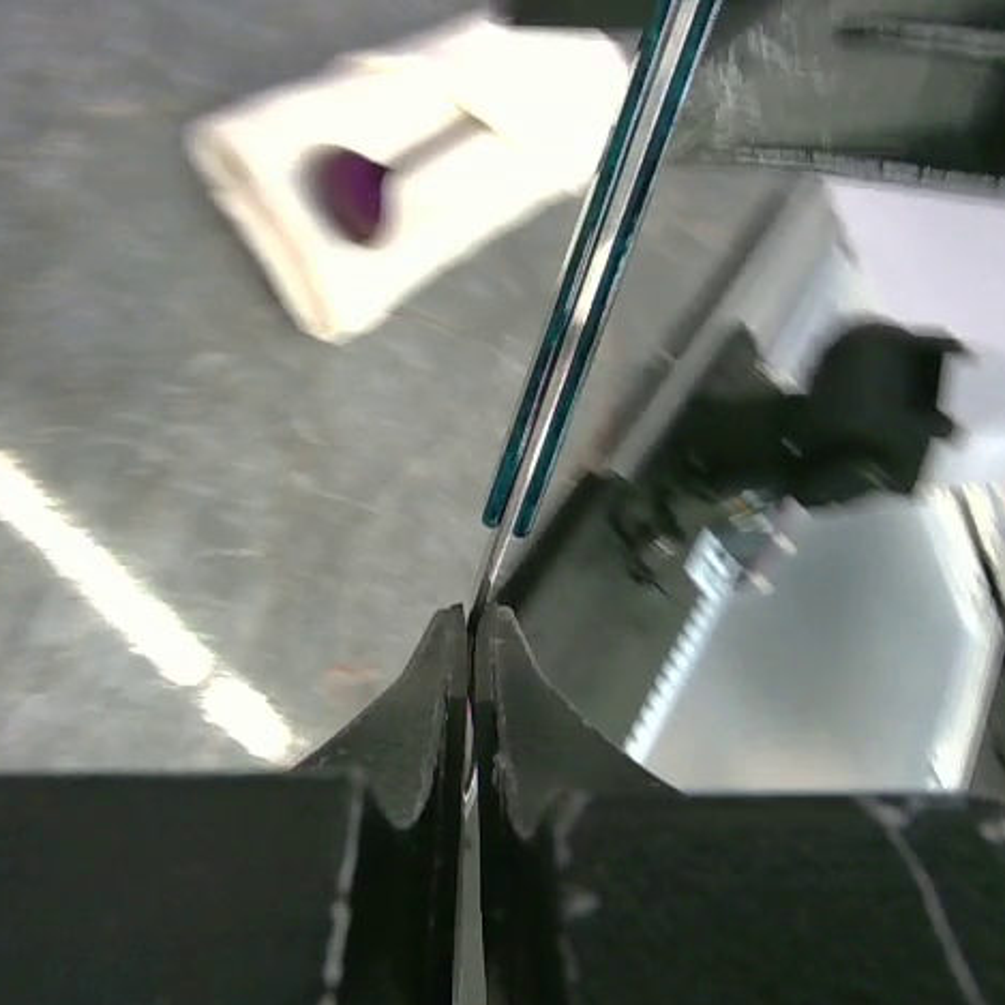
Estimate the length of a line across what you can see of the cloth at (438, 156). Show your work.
True size: about 9.4 cm
Endpoints: (369, 52), (491, 236)
Apparent size = sqrt((491 - 369)^2 + (236 - 52)^2) = 221 px
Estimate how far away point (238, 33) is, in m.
0.328
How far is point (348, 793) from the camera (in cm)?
3.7
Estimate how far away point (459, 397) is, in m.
0.401
